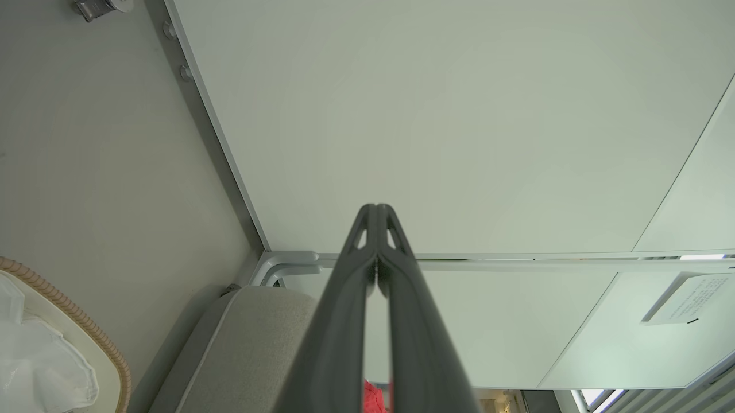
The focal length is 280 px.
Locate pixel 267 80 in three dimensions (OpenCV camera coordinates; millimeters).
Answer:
(-218, -252, 604)

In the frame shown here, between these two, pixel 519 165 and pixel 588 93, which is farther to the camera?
pixel 519 165

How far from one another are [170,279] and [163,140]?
0.310 metres

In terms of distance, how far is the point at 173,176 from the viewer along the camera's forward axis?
627 millimetres

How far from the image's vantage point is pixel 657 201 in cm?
67.9

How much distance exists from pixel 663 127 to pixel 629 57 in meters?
0.192

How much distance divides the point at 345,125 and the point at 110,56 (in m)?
0.455

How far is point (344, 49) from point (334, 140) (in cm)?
20.3

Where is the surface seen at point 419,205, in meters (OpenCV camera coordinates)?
(0.141, 0.025, 0.772)

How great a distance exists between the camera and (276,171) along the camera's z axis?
746 mm

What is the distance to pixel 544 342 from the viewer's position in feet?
3.681

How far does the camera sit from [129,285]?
1.692 feet

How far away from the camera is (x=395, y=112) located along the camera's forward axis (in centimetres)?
62.1

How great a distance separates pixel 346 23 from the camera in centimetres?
52.8

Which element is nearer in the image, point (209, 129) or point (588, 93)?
point (588, 93)

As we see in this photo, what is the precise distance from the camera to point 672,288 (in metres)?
0.866

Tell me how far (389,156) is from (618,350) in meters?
1.331

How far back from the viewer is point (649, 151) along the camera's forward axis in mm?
599

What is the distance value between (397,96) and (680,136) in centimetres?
61.4

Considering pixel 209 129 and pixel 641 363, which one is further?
pixel 641 363

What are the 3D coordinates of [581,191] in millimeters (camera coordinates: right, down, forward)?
(527, -13, 681)

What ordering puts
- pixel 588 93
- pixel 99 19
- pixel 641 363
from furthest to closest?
pixel 641 363
pixel 588 93
pixel 99 19

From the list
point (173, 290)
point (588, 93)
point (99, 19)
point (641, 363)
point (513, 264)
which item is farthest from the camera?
point (641, 363)
